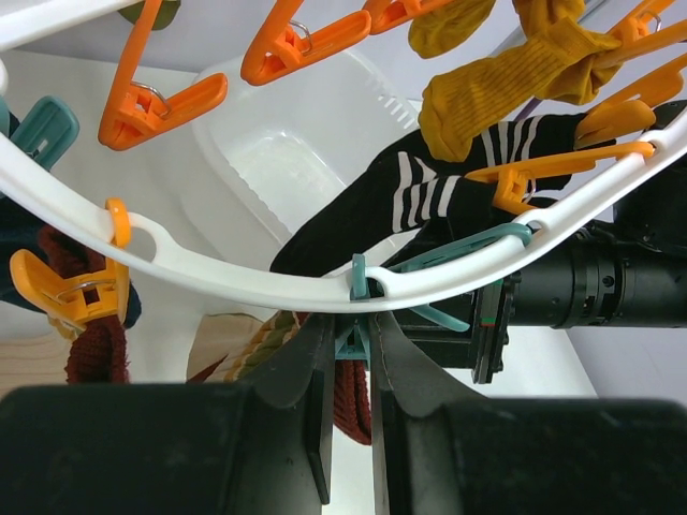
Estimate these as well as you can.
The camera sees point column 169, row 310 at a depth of 40.4 cm.
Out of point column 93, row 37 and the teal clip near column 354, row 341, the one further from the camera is point column 93, row 37.
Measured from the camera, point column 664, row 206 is 18.9 cm away.
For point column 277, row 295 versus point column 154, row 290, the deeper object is point column 154, row 290.
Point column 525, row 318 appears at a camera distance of 22.2 cm.
